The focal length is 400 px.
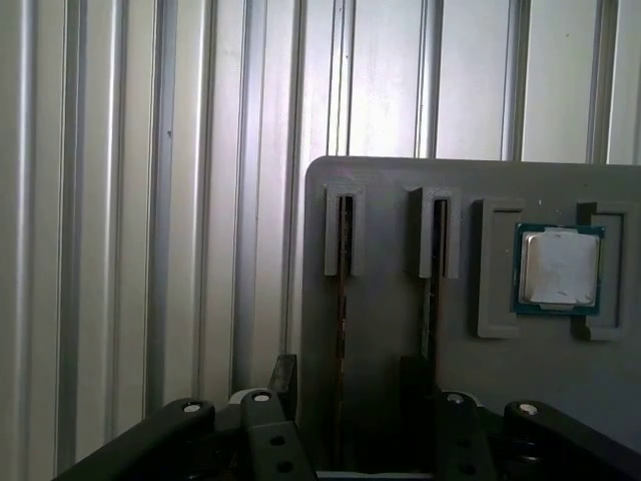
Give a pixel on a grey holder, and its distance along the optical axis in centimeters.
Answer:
(391, 191), 17.0 centimeters

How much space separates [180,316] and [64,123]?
10.1cm

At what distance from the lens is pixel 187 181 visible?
0.582 feet

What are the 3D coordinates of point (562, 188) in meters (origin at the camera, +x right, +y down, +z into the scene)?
(0.105, -0.024, 0.171)

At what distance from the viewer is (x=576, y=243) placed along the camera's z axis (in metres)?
0.159

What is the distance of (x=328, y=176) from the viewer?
0.559 ft

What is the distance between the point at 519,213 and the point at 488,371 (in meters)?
0.070

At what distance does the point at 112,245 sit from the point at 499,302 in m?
0.171

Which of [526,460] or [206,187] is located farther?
[206,187]

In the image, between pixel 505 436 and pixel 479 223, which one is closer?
pixel 505 436

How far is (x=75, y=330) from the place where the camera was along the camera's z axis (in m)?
0.180

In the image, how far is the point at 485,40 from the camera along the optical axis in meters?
0.176

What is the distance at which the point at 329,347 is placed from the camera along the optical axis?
0.571 feet

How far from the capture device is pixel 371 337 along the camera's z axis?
0.567 ft

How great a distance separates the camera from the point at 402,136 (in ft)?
0.579

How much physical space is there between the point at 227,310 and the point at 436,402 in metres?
0.104

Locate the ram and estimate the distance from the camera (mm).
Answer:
(341, 302), 165 mm

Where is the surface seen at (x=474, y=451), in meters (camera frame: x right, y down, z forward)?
(0.032, 0.043, 0.082)

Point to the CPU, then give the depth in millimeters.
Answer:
[560,265], 160 millimeters

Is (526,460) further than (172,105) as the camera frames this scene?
No
